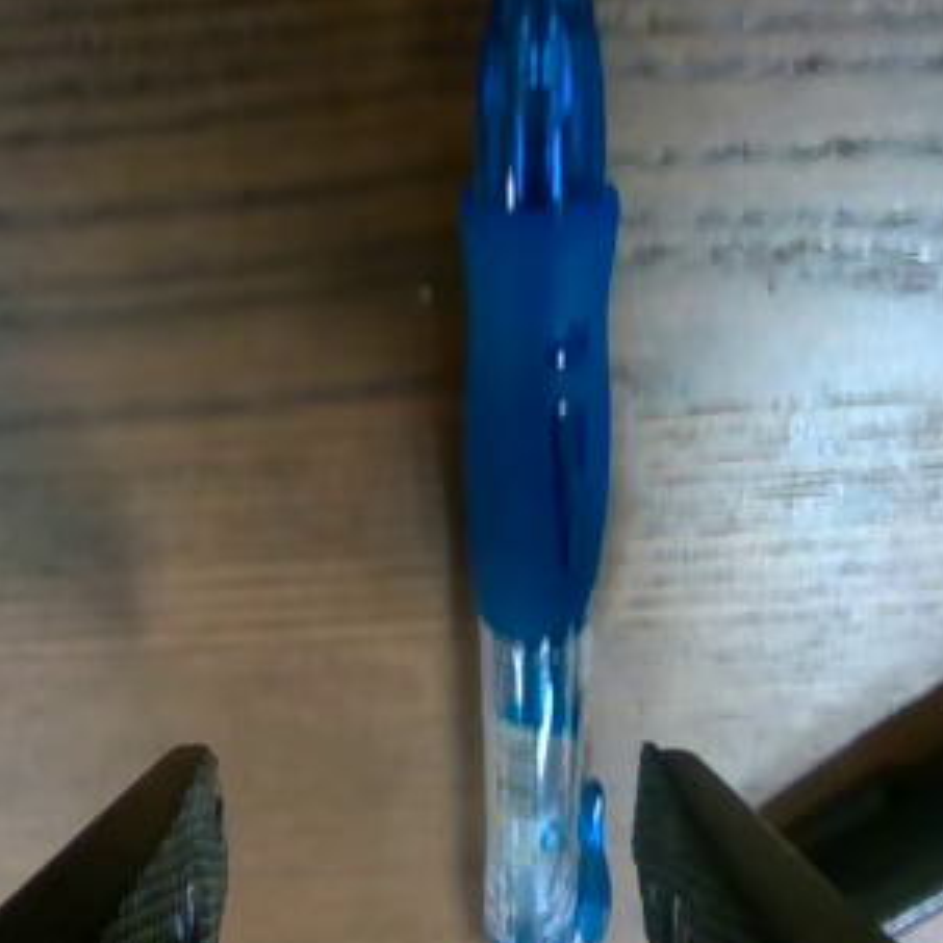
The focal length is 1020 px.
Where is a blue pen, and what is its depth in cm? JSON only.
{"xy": [544, 198], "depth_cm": 7.0}
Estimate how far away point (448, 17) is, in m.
0.070
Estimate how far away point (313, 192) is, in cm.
7.7
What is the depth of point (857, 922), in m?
0.063
